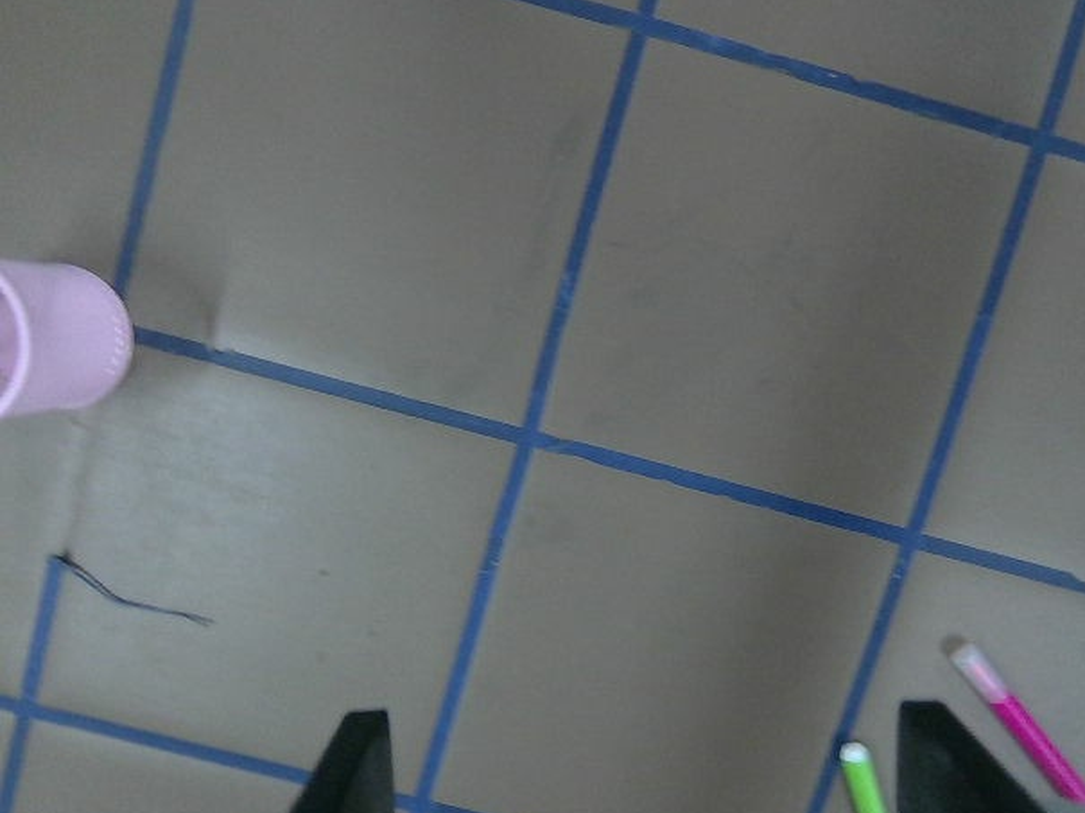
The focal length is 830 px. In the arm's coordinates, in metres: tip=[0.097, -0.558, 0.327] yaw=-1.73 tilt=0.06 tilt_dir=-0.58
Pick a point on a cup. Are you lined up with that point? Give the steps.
Cup: at (65, 325)
Spot straight below the gripper: (586, 490)
Error right in the picture ≈ -0.256 m
Error up in the picture ≈ 0.100 m
Picture right, in the arm's axes = (cos(yaw), sin(yaw)) = (cos(-1.73), sin(-1.73)) = (-0.159, -0.987)
Picture up, in the arm's axes = (-sin(yaw), cos(yaw)) = (0.987, -0.159)
Move = error right × picture right + error up × picture up = -0.256 × (-0.159, -0.987) + 0.100 × (0.987, -0.159) = (0.139, 0.237) m
New position = tip + move = (0.097, -0.558) + (0.139, 0.237) = (0.236, -0.321) m
Distance to move = √(0.139² + 0.237²) = 0.275 m
Lined up (within 0.02 m)? 0.275 ≥ 0.02, so no
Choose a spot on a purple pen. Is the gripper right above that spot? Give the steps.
Purple pen: at (965, 655)
Spot straight below the gripper: (586, 490)
Error right in the picture ≈ 0.227 m
Error up in the picture ≈ -0.106 m
Picture right, in the arm's axes = (cos(yaw), sin(yaw)) = (cos(-1.73), sin(-1.73)) = (-0.159, -0.987)
Picture up, in the arm's axes = (-sin(yaw), cos(yaw)) = (0.987, -0.159)
Move = error right × picture right + error up × picture up = 0.227 × (-0.159, -0.987) + (-0.106) × (0.987, -0.159) = (-0.141, -0.207) m
New position = tip + move = (0.097, -0.558) + (-0.141, -0.207) = (-0.044, -0.765) m
Distance to move = √((-0.141)² + (-0.207)²) = 0.250 m
Lined up (within 0.02 m)? 0.250 ≥ 0.02, so no
